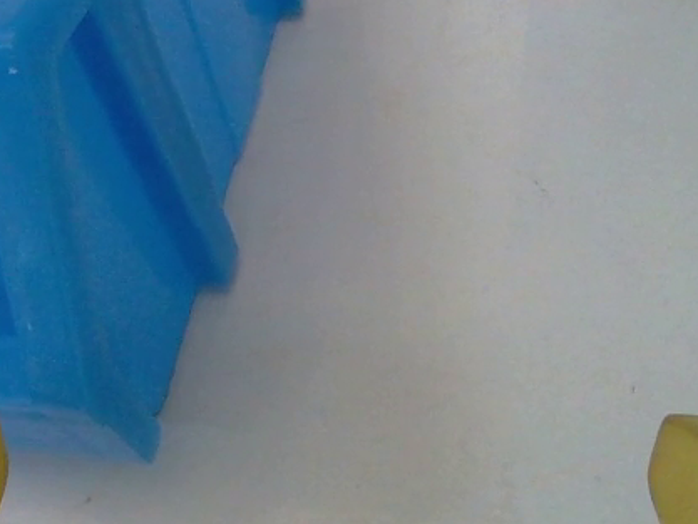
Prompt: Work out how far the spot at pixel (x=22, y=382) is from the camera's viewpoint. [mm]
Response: 126 mm

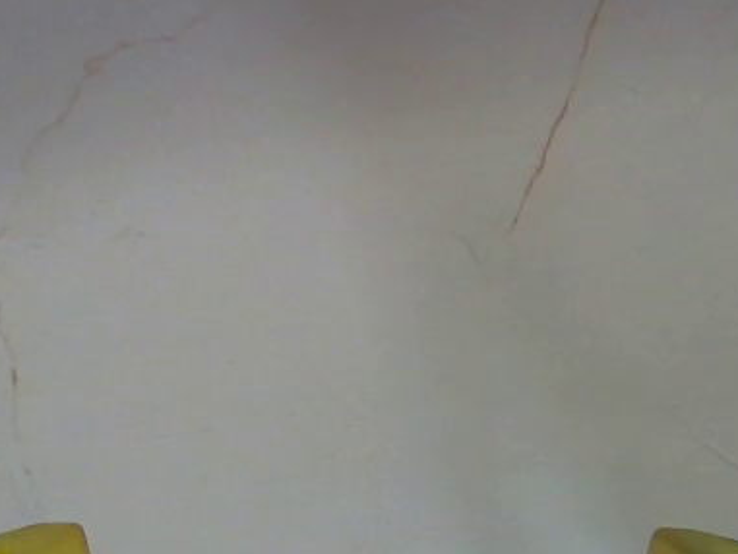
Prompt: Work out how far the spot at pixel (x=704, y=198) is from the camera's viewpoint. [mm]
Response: 156 mm

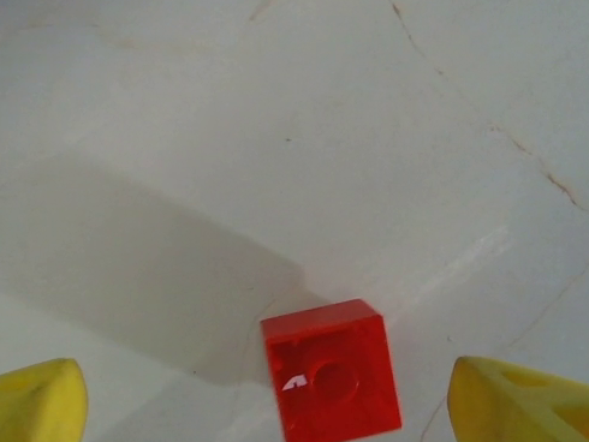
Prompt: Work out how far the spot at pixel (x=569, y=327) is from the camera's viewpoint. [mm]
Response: 159 mm

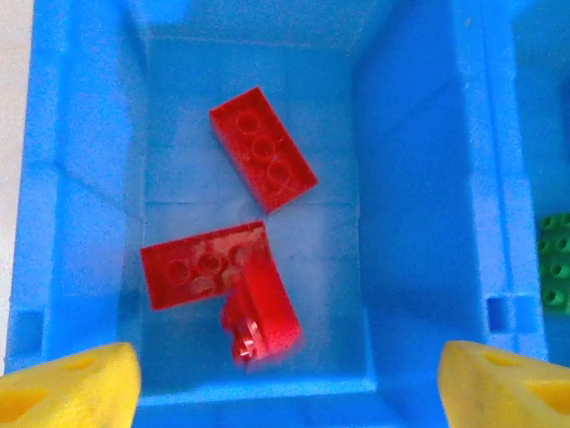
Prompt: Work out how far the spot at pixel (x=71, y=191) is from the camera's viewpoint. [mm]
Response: 126 mm

